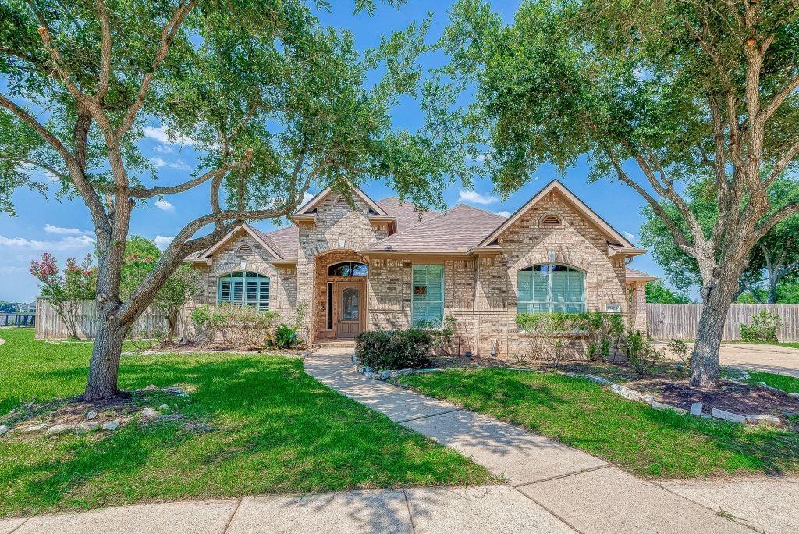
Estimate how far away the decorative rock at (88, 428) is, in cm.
495.7
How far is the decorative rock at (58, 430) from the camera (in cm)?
487.5
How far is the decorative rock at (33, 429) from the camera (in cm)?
491.0
